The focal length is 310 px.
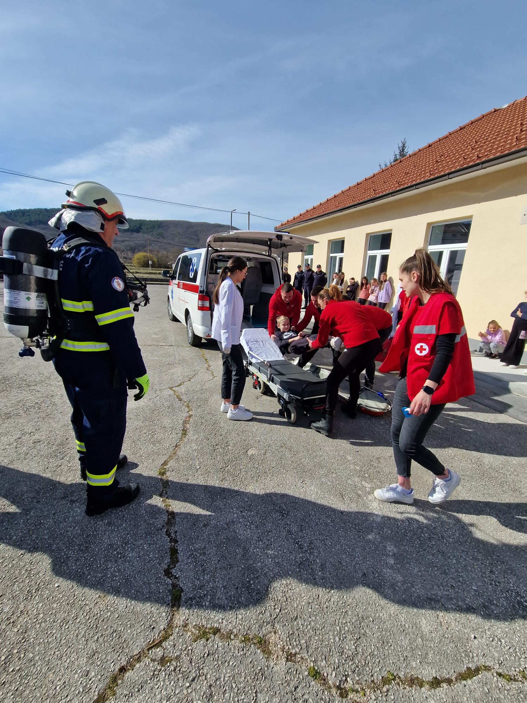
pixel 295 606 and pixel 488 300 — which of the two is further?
pixel 488 300

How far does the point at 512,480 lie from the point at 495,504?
511mm

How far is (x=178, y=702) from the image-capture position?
1339 millimetres

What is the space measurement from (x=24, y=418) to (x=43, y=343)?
6.94ft

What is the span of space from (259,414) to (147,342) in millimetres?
4212

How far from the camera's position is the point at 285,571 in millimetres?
1954

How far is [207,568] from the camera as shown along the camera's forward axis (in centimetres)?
195

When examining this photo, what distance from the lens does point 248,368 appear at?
194 inches

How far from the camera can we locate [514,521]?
2.46 m

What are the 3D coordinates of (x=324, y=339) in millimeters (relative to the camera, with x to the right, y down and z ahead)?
(743, -143, 3801)

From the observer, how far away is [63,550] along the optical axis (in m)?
2.03

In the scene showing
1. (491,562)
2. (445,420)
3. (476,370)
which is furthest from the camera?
(476,370)

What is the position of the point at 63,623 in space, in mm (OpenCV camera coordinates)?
(-1038, 1408, 1628)

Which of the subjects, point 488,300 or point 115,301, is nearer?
point 115,301

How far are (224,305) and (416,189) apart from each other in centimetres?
749

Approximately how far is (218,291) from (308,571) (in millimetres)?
2834

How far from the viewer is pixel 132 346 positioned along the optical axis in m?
2.09

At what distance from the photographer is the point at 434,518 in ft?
8.04

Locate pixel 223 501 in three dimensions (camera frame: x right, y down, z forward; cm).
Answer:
(-32, 120, 252)

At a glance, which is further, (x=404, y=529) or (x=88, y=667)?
(x=404, y=529)

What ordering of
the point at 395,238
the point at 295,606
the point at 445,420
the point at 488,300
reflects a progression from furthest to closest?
1. the point at 395,238
2. the point at 488,300
3. the point at 445,420
4. the point at 295,606

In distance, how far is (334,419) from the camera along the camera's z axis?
155 inches

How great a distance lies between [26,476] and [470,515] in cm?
369
